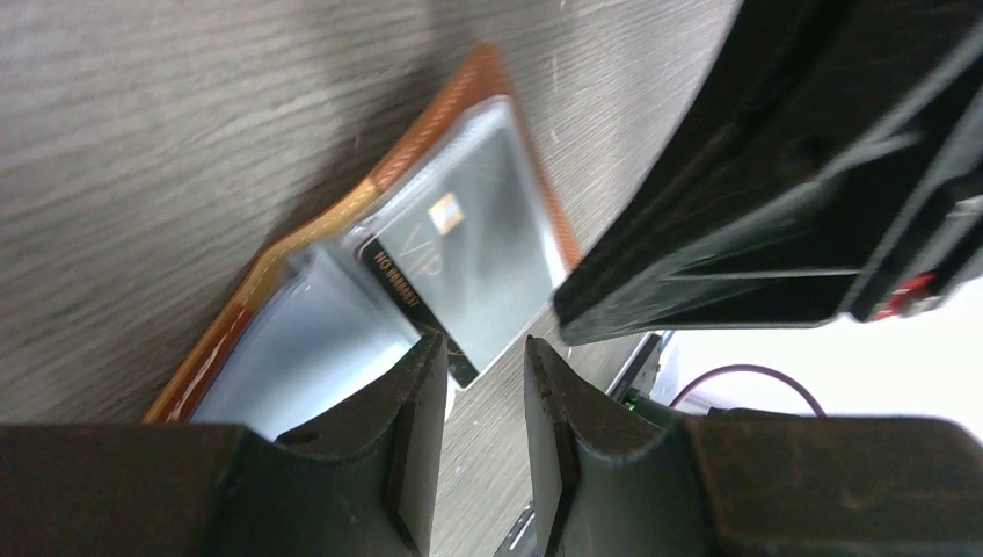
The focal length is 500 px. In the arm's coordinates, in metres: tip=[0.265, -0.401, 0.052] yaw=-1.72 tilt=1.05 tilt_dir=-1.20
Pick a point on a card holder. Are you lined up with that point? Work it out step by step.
Card holder: at (271, 319)
Going straight down, the gripper lands at: (441, 326)
Offset right in the image ≈ -0.049 m
Offset up in the image ≈ 0.021 m
Image right, in the arm's axes = (cos(yaw), sin(yaw)) = (cos(-1.72), sin(-1.72)) = (-0.149, -0.989)
Image up, in the arm's axes = (-sin(yaw), cos(yaw)) = (0.989, -0.149)
Move = offset right · image right + offset up · image up = -0.049 · (-0.149, -0.989) + 0.021 · (0.989, -0.149) = (0.028, 0.045) m
Goal = tip + move = (0.265, -0.401) + (0.028, 0.045) = (0.293, -0.356) m
Length of the move = √(0.028² + 0.045²) = 0.053 m
Lined up (within 0.02 m)? 0.053 ≥ 0.02, so no
